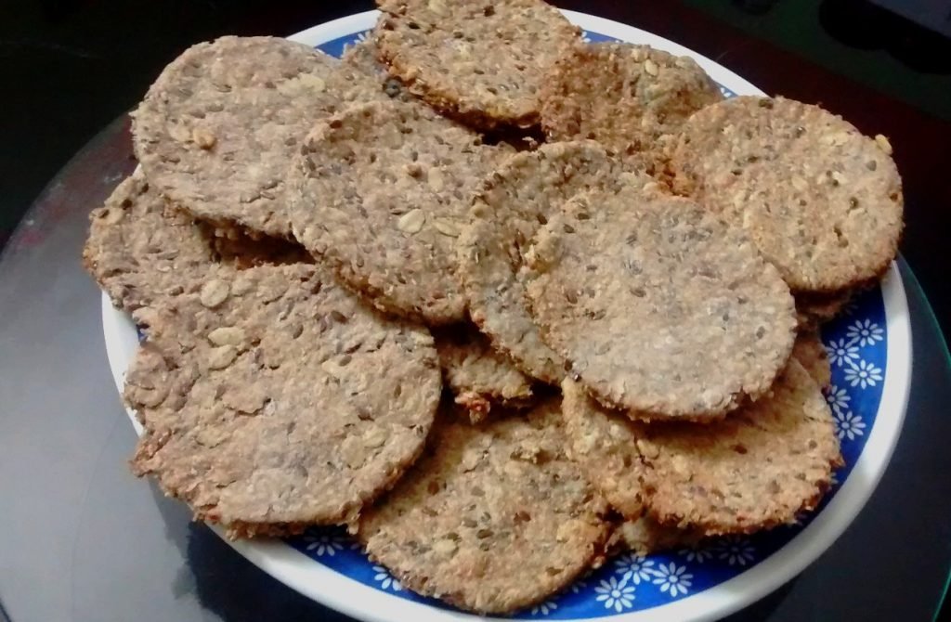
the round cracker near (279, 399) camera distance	37.3 cm
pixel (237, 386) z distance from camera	37.5 cm
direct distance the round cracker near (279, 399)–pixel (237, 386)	1.1 cm
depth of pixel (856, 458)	38.1 cm
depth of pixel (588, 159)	39.5 cm
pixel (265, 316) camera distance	38.3 cm
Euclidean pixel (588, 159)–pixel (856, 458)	10.4 cm
